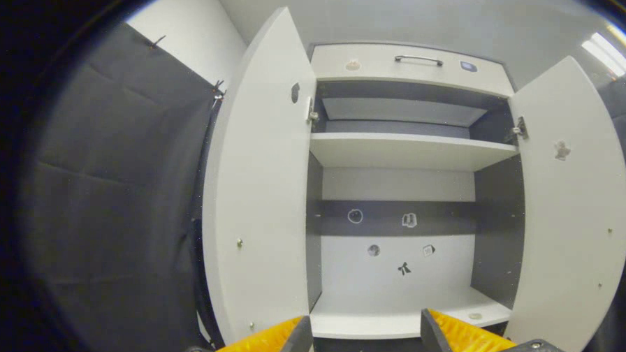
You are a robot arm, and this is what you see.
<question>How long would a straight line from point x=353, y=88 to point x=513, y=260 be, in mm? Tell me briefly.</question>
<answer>distance from point x=353, y=88 to point x=513, y=260 is roughly 627 mm</answer>
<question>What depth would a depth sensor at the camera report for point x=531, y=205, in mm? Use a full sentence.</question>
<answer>Relative to the camera, point x=531, y=205 sits at a depth of 297 mm.</answer>
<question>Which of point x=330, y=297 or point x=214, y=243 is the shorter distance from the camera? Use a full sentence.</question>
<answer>When point x=330, y=297 and point x=214, y=243 are compared by distance to the camera, the closer is point x=214, y=243.</answer>
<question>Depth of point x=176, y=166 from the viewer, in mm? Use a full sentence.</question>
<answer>Seen from the camera, point x=176, y=166 lies at a depth of 925 mm.</answer>
